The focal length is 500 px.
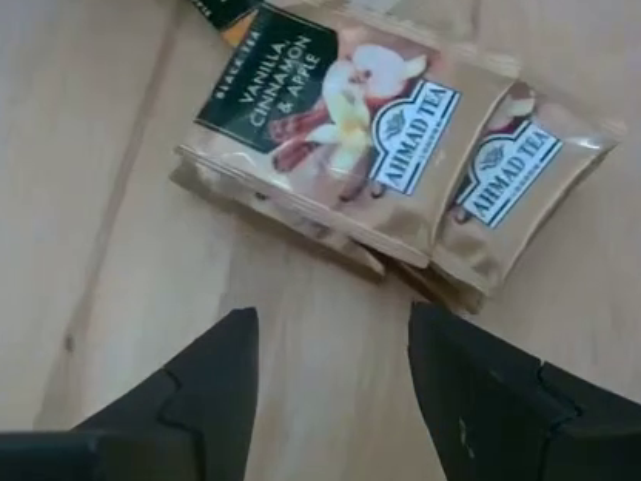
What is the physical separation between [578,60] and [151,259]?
0.162 m

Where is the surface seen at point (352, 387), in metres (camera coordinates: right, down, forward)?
(0.009, 0.042, 0.146)

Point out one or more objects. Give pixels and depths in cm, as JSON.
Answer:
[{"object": "beige sachets", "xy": [364, 133], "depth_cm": 13.3}]

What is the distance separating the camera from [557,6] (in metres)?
0.187

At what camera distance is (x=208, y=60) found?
7.24 inches

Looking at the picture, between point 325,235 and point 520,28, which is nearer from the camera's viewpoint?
point 325,235

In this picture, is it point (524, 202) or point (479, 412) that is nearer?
point (479, 412)

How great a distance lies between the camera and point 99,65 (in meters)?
0.185

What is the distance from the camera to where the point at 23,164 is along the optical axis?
172 mm

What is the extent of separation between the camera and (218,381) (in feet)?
0.229

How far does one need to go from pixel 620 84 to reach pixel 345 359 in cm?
13.2

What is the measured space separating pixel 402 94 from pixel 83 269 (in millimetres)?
114

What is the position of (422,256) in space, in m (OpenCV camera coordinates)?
(0.026, 0.004, 0.129)

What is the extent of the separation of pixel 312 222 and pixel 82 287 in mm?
79

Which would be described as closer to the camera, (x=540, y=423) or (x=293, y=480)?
(x=540, y=423)

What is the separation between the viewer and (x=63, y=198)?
0.549ft

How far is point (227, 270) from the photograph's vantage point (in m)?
0.158

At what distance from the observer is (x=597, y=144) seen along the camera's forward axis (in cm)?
13.7
